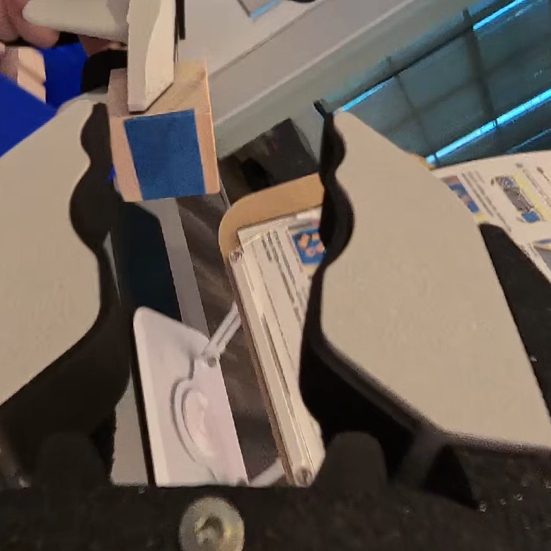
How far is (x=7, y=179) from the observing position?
9.2 centimetres

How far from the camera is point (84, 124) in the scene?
10.6 cm

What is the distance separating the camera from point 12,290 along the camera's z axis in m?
0.075

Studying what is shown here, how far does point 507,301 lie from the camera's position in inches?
3.30

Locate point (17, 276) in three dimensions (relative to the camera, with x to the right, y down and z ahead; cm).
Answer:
(-3.8, 0.0, 7.7)

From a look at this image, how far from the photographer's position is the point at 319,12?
341.8cm

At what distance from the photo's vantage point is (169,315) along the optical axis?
0.653 m

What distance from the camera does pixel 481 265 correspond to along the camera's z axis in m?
0.089

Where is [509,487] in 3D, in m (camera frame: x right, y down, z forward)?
(0.023, 0.020, 0.066)

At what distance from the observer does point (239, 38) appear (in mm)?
3478

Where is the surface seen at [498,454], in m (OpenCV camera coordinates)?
(0.024, 0.018, 0.068)

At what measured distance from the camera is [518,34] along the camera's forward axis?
4.513m
